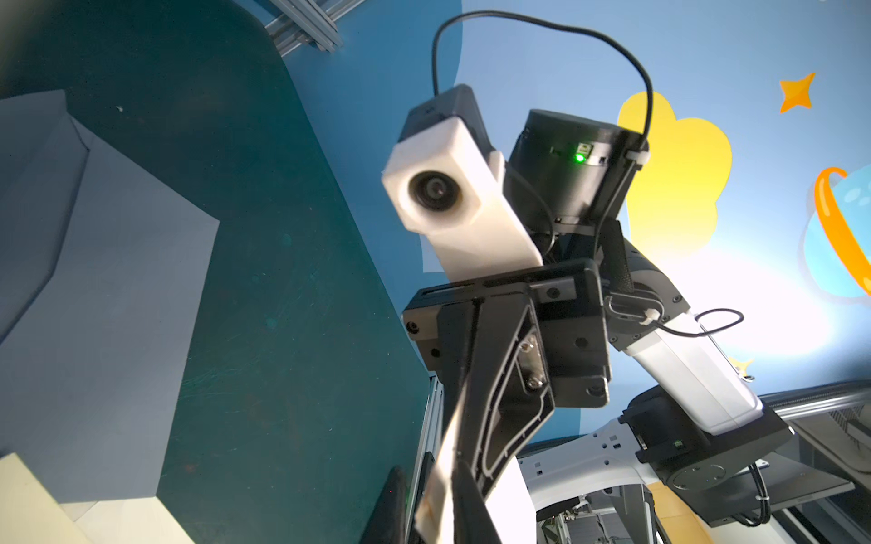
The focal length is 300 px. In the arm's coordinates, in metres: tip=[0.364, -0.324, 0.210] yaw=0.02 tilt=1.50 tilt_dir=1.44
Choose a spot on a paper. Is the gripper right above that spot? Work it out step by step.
Paper: pixel (440, 489)
Going straight down, the gripper lands: below the picture
Error right in the picture ≈ 0.006 m
Error up in the picture ≈ -0.003 m
Picture right, in the arm's axes = (cos(yaw), sin(yaw)) = (cos(0.02), sin(0.02)) = (1.000, 0.020)
Picture up, in the arm's axes = (-sin(yaw), cos(yaw)) = (-0.020, 1.000)
Move = error right * picture right + error up * picture up = 0.006 * (1.000, 0.020) + (-0.003) * (-0.020, 1.000) = (0.006, -0.003) m
New position = tip + move = (0.364, -0.324) + (0.006, -0.003) = (0.370, -0.327) m
Length of the move = sqrt(0.006^2 + (-0.003)^2) = 0.007 m
Lined up (within 0.02 m)? 0.007 < 0.02, so yes
